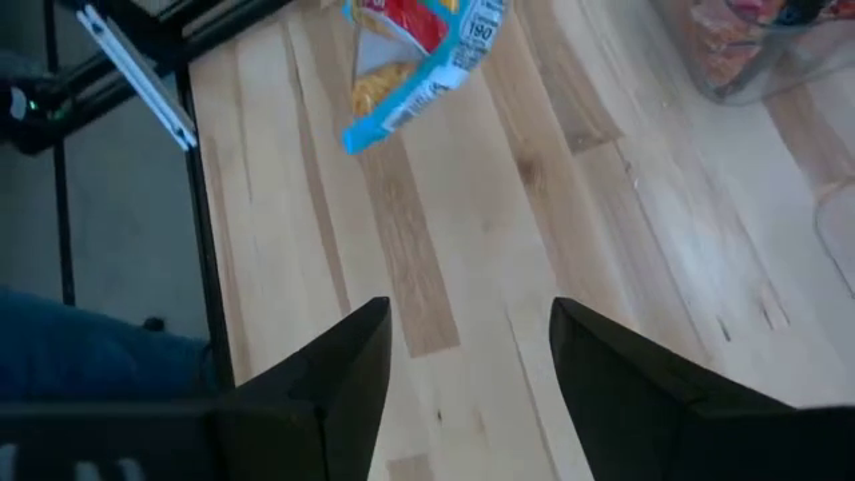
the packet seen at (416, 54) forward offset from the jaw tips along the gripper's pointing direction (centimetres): 11.7
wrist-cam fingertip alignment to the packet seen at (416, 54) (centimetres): left 1.7 and up 6.8
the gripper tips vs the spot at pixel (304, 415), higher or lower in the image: higher
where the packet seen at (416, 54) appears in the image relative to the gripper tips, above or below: above
